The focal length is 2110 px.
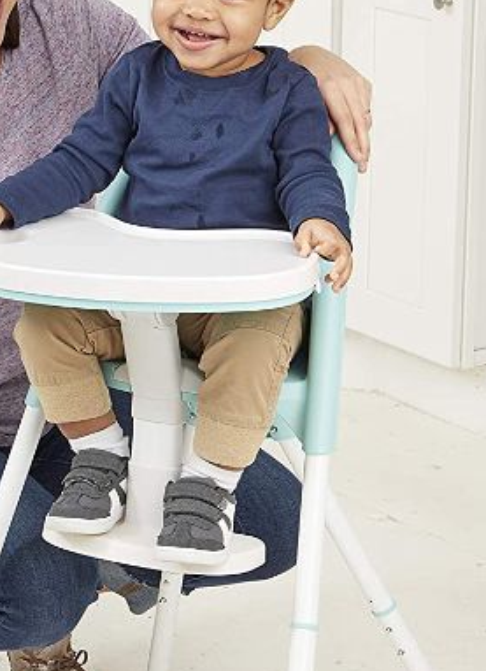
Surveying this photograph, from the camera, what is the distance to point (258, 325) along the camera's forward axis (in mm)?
1893

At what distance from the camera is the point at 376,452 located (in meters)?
3.30

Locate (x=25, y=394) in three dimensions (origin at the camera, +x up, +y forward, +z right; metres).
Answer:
(-0.07, 2.33, -0.24)

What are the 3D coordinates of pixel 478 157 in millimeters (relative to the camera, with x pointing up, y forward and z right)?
(268, 3196, 353)

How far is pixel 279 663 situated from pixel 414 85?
105cm

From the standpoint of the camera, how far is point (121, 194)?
2.05 meters

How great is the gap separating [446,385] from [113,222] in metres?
1.59

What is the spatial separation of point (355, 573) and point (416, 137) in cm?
131

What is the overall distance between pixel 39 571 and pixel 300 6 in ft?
4.89

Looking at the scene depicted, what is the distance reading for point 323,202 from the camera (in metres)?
1.88

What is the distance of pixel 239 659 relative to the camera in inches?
102

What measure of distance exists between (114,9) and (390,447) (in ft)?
3.75

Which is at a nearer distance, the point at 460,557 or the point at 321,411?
the point at 321,411

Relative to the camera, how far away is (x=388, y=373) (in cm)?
353

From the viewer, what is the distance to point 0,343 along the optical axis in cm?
230

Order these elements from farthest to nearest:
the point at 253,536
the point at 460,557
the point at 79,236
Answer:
1. the point at 460,557
2. the point at 253,536
3. the point at 79,236

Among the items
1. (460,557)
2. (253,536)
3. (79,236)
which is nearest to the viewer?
(79,236)

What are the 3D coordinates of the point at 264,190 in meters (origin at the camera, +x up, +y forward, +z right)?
(0.14, 1.97, 0.02)

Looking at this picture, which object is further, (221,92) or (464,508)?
(464,508)

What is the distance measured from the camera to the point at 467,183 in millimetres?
3218

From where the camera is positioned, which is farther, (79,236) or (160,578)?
(160,578)

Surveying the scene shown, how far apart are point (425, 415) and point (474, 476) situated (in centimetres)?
28

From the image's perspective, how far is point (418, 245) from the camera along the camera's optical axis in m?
3.31
